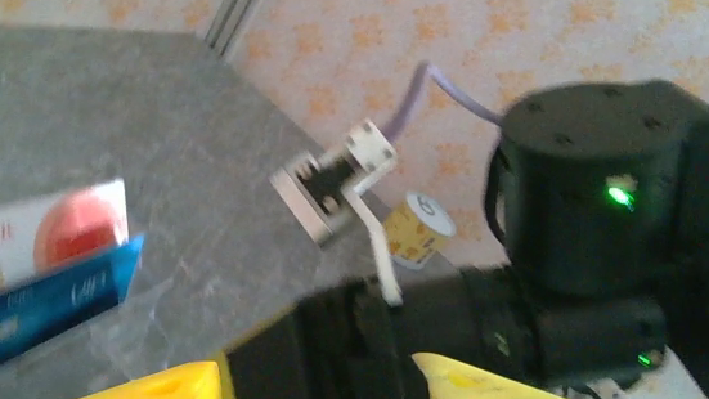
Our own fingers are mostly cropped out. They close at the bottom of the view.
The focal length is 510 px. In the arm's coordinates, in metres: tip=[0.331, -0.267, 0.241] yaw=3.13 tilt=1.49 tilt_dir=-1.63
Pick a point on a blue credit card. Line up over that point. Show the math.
Blue credit card: pixel (40, 309)
Spot straight below the gripper: below the picture
Gap right in the picture ≈ -0.063 m
Gap up in the picture ≈ 0.110 m
Picture right, in the arm's axes = (cos(yaw), sin(yaw)) = (cos(3.13), sin(3.13)) = (-1.000, 0.012)
Picture up, in the arm's axes = (-sin(yaw), cos(yaw)) = (-0.012, -1.000)
Move = gap right × picture right + gap up × picture up = -0.063 × (-1.000, 0.012) + 0.110 × (-0.012, -1.000) = (0.062, -0.111) m
Goal = tip + move = (0.331, -0.267) + (0.062, -0.111) = (0.393, -0.378) m
Length of the move = √(0.062² + (-0.111)²) = 0.127 m
Lined up already (within 0.02 m)? 0.127 ≥ 0.02, so no
